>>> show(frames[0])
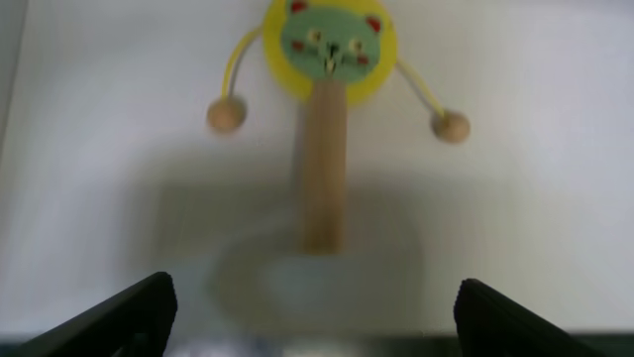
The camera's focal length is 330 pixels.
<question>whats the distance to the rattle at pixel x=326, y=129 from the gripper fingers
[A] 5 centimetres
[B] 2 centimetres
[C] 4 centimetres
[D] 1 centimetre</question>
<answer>A</answer>
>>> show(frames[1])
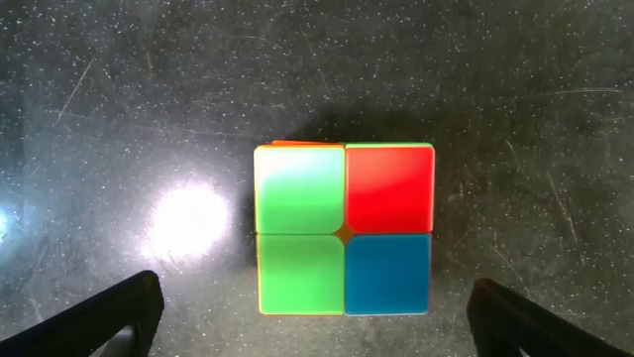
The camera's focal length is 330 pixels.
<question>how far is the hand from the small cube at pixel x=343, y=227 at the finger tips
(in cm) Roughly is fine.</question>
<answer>2 centimetres</answer>
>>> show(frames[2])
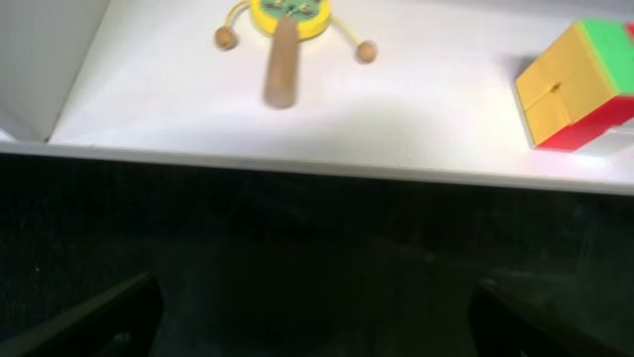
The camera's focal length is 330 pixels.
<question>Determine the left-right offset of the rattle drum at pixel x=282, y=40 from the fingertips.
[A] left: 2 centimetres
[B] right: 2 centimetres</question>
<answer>A</answer>
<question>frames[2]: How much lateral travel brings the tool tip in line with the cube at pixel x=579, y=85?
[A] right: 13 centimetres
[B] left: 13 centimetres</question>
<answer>A</answer>
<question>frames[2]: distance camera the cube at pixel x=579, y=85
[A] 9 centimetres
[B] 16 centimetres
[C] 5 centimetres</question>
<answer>B</answer>
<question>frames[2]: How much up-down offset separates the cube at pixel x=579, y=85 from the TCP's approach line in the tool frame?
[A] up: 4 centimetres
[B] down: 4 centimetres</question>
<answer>A</answer>
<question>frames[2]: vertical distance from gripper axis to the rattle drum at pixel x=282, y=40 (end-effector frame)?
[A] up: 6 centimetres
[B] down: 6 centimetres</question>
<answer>A</answer>
